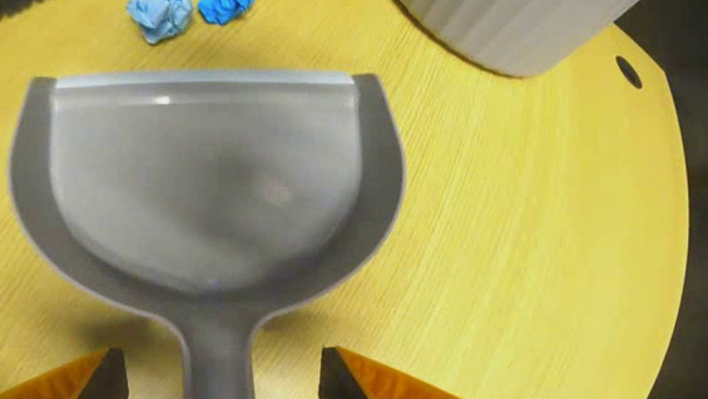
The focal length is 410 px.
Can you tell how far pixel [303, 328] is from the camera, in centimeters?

17.5 centimeters

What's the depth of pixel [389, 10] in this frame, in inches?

10.2 inches

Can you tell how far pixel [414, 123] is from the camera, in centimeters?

23.2 centimeters

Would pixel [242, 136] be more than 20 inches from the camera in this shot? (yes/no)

no

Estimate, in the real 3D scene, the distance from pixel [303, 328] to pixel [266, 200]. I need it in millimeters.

70 millimeters

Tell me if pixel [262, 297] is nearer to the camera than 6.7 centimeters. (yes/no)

no

